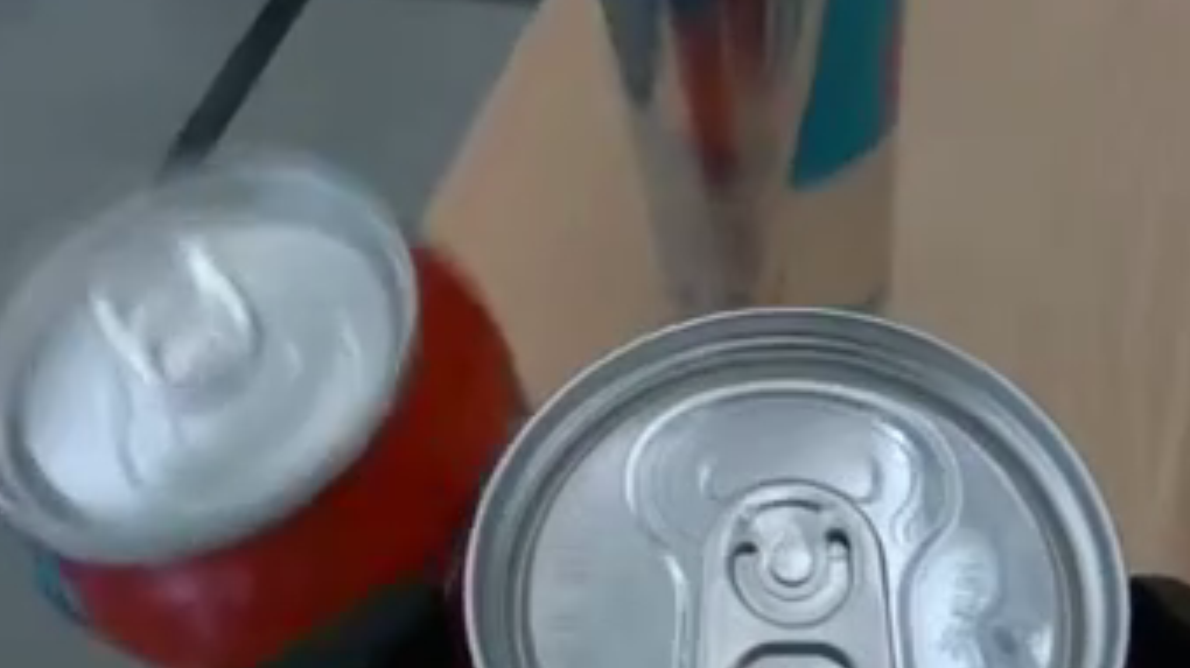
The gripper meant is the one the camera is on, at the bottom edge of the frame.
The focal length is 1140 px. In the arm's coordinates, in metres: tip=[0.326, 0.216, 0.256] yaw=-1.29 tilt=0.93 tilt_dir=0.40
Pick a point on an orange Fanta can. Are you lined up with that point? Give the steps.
Orange Fanta can: at (789, 641)
Going straight down, the gripper lands at: (815, 639)
Error right in the picture ≈ 0.000 m
Error up in the picture ≈ -0.008 m
Picture right, in the arm's axes = (cos(yaw), sin(yaw)) = (cos(-1.29), sin(-1.29)) = (0.277, -0.961)
Picture up, in the arm's axes = (-sin(yaw), cos(yaw)) = (0.961, 0.277)
Move = error right · picture right + error up · picture up = 0.000 · (0.277, -0.961) + (-0.008) · (0.961, 0.277) = (-0.008, -0.002) m
New position = tip + move = (0.326, 0.216) + (-0.008, -0.002) = (0.318, 0.214) m
Distance to move = √((-0.008)² + (-0.002)²) = 0.008 m
Lined up (within 0.02 m)? 0.008 < 0.02, so yes
